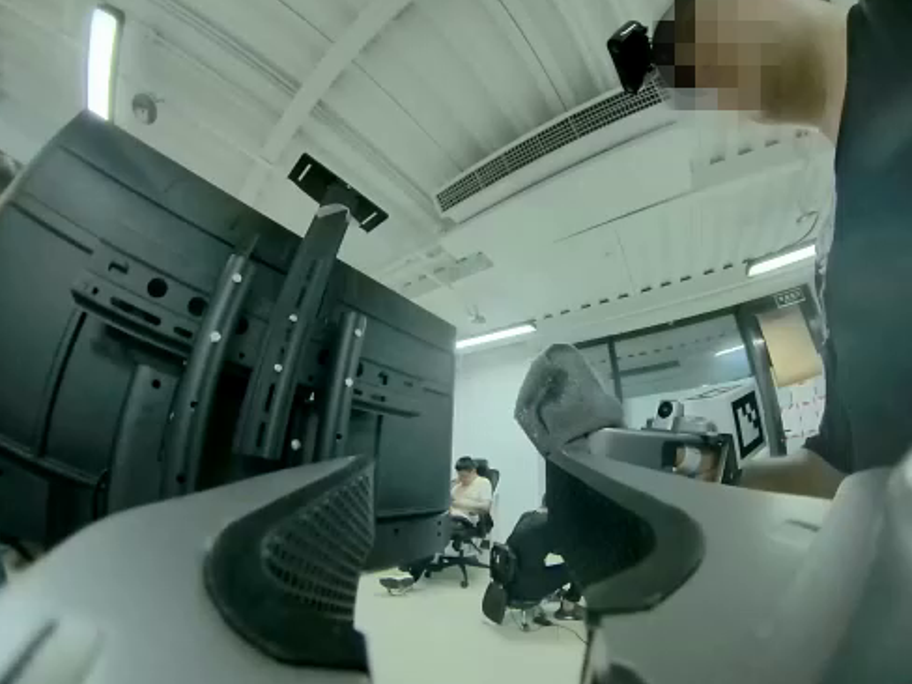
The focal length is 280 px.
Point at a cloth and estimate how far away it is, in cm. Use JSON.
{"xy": [565, 402], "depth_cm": 20.0}
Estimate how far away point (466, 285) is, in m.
2.937
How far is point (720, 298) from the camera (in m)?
2.641
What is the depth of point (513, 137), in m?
1.512
